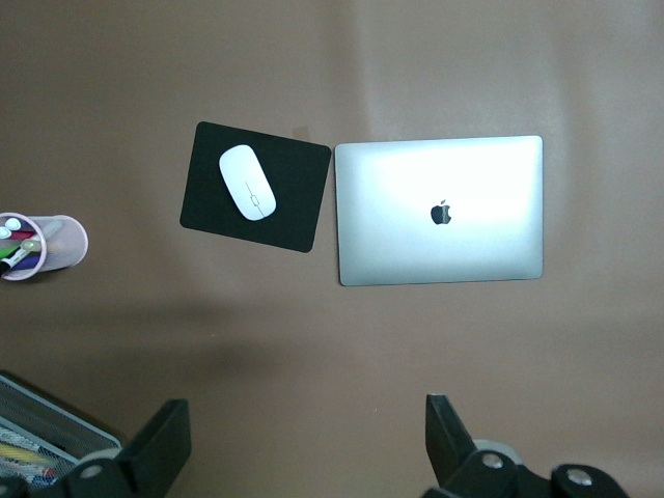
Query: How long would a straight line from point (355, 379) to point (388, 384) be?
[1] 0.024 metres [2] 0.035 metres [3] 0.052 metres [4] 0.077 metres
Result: 3
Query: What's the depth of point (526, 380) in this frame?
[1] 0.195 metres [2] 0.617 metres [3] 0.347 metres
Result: 2
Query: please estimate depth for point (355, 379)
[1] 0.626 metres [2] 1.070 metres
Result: 1
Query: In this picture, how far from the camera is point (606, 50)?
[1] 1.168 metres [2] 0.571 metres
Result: 2
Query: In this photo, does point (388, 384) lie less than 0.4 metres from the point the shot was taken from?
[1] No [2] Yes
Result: 1
